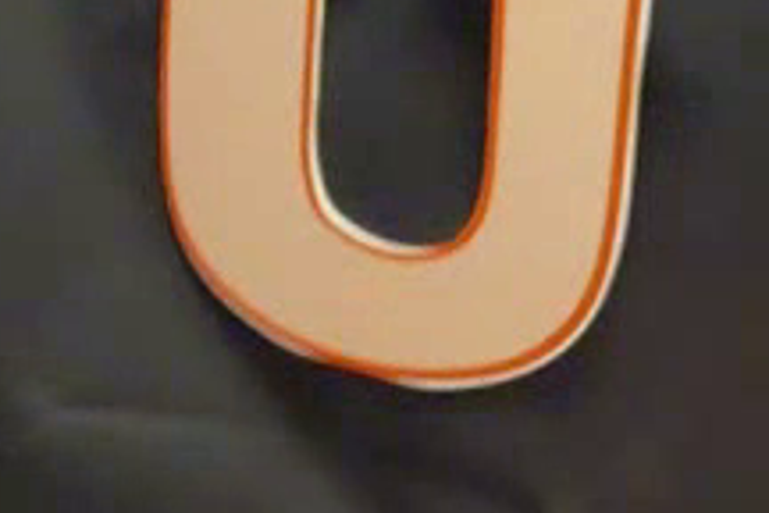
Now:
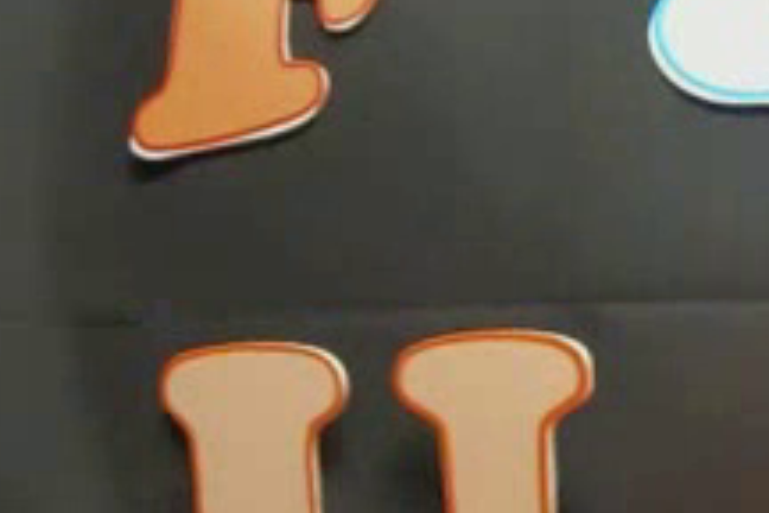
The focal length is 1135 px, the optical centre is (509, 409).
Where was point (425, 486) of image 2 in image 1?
[468, 17]
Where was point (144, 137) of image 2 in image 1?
out of view
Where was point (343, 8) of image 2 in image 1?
out of view
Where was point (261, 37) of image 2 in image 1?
out of view
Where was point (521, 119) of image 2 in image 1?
out of view
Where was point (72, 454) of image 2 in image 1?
out of view
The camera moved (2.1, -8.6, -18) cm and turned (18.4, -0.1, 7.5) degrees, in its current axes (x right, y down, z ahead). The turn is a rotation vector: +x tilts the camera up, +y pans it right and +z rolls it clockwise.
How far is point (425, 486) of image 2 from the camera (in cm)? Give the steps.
Match in image 1: (468, 17)
Lens distortion: too large to triangulate
Depth ≈ 76.1 cm
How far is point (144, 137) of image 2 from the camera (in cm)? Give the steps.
Match in image 1: out of view, so can't triangulate
Depth ≈ 87.8 cm
